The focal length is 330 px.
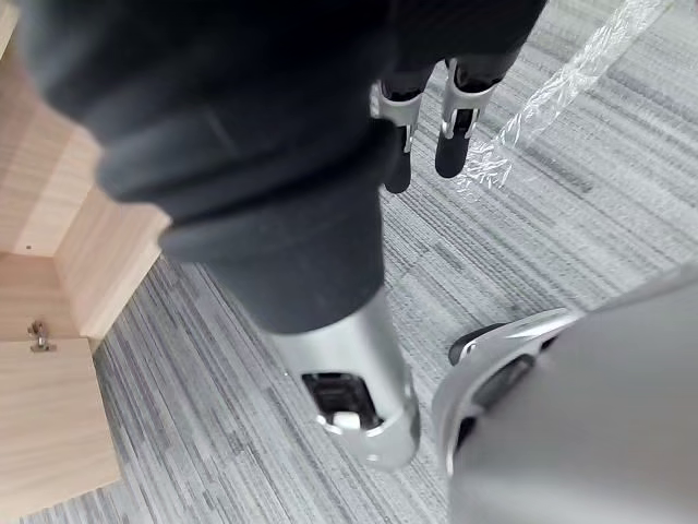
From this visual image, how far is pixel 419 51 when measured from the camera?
0.206ft

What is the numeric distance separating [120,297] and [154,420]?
382mm

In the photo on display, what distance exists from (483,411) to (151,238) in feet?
3.29

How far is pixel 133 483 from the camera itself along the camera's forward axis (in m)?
0.87

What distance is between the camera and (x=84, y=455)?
0.84m

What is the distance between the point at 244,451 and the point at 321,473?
7.57 inches

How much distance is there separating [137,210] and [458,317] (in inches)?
34.31

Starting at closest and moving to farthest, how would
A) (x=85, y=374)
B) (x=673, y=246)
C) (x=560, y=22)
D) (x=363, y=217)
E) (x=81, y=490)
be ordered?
(x=363, y=217) → (x=673, y=246) → (x=560, y=22) → (x=81, y=490) → (x=85, y=374)

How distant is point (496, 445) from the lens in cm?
9.7

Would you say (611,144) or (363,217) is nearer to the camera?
(363,217)

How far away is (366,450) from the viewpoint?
0.08m

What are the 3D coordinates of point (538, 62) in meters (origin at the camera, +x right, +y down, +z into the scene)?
(0.338, -0.361, 0.555)

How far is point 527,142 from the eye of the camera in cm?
54.8

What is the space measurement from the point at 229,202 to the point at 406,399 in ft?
0.19

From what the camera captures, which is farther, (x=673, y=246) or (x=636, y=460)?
(x=673, y=246)

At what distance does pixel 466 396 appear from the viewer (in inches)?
4.60

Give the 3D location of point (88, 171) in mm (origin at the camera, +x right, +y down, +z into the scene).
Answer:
(-771, -317, 1009)

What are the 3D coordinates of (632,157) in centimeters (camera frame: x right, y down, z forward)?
(43.1, -17.3, 48.0)

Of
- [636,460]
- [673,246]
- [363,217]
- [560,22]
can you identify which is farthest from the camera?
[560,22]

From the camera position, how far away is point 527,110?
21.79 inches

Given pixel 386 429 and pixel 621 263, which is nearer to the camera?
pixel 386 429

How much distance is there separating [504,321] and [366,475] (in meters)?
0.36

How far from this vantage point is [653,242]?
1.497ft
